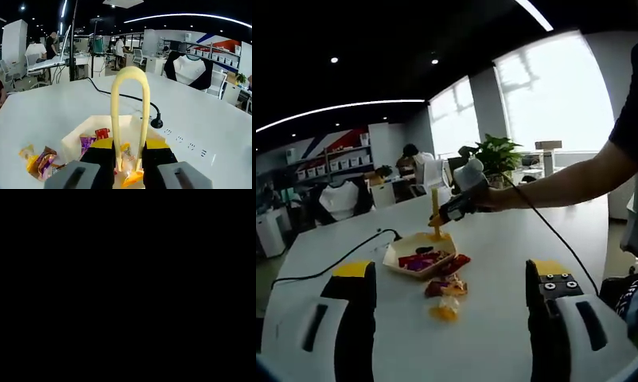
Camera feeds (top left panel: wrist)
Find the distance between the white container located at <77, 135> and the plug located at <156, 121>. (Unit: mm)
209
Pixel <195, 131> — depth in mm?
258
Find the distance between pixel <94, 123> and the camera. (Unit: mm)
253
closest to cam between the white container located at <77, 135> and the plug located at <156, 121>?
white container
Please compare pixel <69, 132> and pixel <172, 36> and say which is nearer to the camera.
pixel <69, 132>
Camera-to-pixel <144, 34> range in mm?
4915
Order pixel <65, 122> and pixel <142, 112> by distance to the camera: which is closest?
pixel <65, 122>
